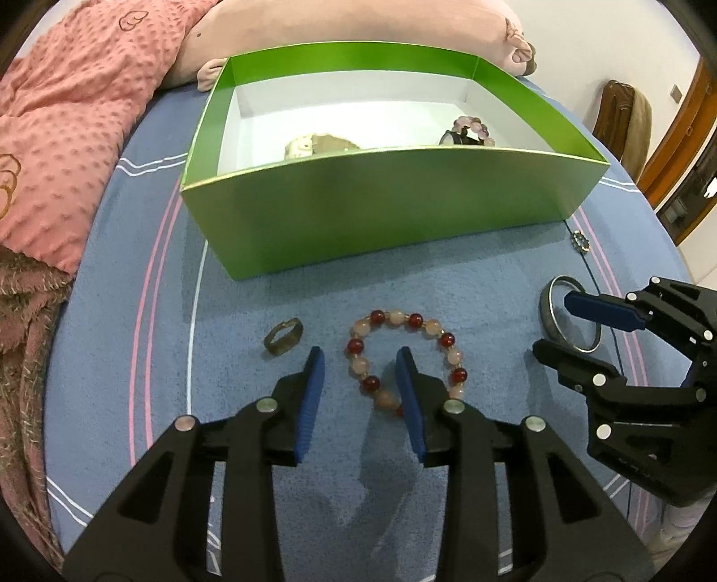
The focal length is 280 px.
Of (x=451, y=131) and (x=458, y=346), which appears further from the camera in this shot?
(x=451, y=131)

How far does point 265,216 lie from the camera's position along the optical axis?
0.107 meters

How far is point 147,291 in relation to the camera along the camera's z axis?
5.37 inches

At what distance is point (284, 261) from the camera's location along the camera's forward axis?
14.0 centimetres

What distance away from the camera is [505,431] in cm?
6.4

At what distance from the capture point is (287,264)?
14.4 cm

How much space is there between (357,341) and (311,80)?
24.7 cm

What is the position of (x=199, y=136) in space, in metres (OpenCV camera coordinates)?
(-0.075, -0.070, 0.100)

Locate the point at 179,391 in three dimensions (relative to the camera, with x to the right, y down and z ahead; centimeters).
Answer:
(-9.2, 5.5, 11.2)

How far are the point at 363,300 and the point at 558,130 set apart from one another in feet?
0.749

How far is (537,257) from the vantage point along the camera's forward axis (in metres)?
0.168

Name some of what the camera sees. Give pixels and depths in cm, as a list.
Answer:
- blue striped bedsheet (135, 314): 12.8 cm

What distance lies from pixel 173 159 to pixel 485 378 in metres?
0.304

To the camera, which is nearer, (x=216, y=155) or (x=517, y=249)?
(x=216, y=155)

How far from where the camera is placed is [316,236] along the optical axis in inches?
5.09

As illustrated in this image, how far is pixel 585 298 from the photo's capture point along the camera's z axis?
0.414ft

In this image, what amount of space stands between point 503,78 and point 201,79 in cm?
38.4

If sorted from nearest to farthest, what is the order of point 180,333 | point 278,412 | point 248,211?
1. point 278,412
2. point 248,211
3. point 180,333
